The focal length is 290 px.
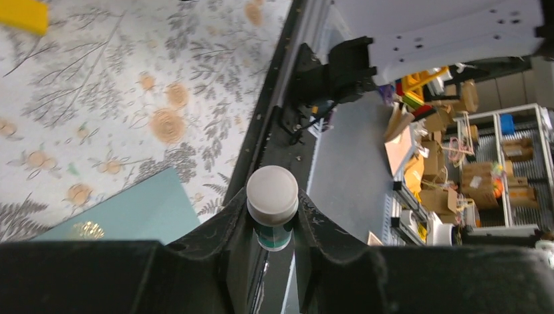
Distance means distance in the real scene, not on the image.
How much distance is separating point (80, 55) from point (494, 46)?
18.61 inches

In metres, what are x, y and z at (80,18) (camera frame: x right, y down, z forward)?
(-0.194, -0.136, 0.281)

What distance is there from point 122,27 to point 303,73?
0.996ft

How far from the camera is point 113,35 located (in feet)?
0.993

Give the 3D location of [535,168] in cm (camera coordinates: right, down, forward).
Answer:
(289.3, 12.7, 318.2)

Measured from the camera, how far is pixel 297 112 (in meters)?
0.514

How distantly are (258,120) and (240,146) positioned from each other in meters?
0.064

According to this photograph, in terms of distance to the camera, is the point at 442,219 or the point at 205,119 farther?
the point at 442,219

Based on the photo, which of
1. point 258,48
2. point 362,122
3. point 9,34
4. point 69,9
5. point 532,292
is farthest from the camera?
point 362,122

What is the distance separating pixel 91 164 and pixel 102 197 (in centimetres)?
3.4

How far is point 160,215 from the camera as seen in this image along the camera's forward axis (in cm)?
31.3

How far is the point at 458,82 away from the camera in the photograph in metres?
1.368

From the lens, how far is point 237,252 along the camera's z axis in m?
0.086

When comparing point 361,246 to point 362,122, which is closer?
point 361,246

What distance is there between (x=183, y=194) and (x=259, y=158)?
0.473 feet

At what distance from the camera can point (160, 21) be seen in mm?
346

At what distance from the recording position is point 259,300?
0.399 metres

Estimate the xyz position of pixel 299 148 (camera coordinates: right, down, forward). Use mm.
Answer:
(39, -15, 512)

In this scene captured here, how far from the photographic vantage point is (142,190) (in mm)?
302

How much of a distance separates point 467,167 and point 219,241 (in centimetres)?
417.0

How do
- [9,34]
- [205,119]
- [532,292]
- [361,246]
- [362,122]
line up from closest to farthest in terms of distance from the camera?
[532,292] < [361,246] < [9,34] < [205,119] < [362,122]

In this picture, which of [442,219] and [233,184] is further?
[442,219]

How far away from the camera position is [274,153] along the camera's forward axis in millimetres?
467
